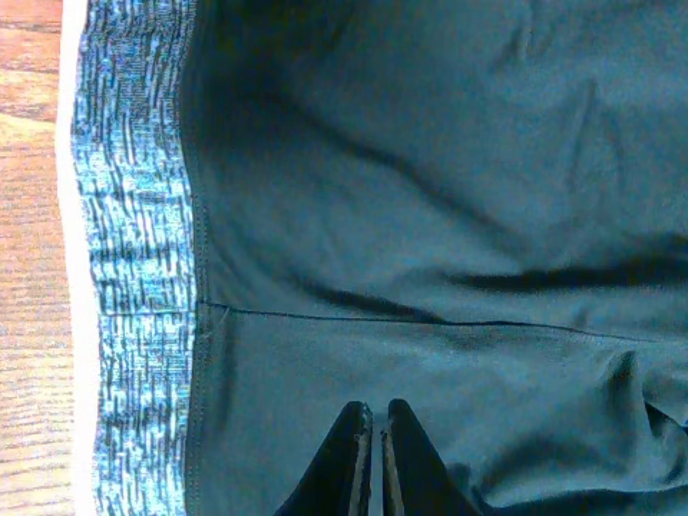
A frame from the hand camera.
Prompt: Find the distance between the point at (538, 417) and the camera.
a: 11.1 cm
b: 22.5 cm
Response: b

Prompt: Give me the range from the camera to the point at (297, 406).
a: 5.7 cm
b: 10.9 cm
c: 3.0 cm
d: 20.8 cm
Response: d

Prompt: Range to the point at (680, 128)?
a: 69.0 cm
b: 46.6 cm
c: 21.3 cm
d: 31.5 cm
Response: c

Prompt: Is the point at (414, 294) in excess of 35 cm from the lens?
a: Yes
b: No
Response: b

